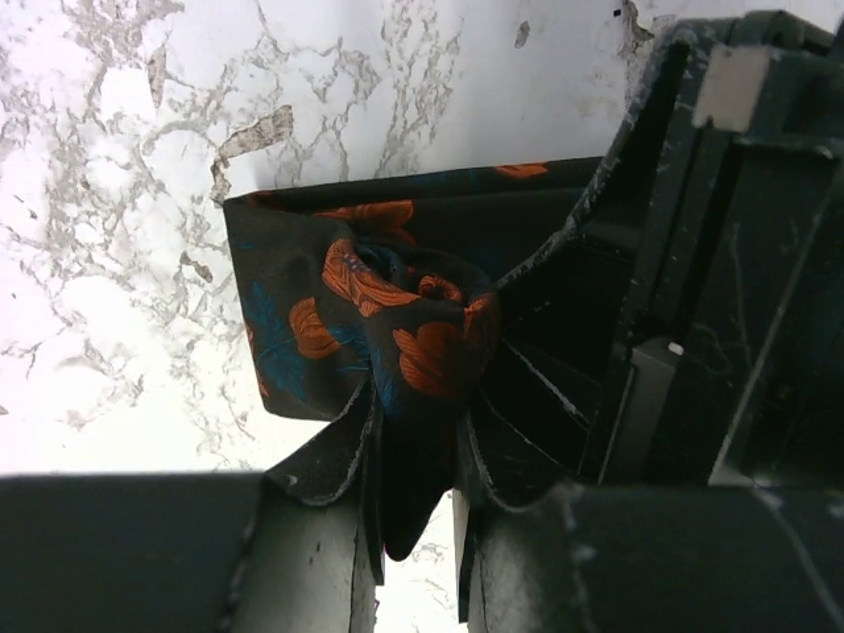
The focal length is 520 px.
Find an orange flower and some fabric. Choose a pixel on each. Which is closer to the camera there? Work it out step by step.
Orange flower: at (314, 343), depth ≈ 15.4 cm
Fabric: at (367, 277), depth ≈ 11.9 cm
Comparison: 11.9 < 15.4
Closer: fabric
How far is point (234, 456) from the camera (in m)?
0.201
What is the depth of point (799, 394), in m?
0.073
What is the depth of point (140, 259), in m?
0.175
